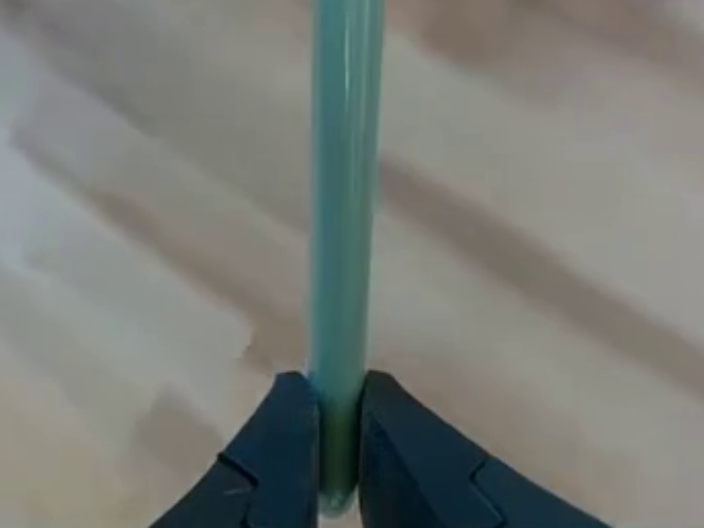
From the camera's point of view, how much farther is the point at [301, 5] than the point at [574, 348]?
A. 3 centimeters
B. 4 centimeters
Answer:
B. 4 centimeters
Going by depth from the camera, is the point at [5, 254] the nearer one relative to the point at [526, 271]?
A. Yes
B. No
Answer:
B. No
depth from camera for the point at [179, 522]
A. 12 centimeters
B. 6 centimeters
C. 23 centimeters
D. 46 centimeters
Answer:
B. 6 centimeters
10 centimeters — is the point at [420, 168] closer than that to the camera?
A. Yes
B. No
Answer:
B. No
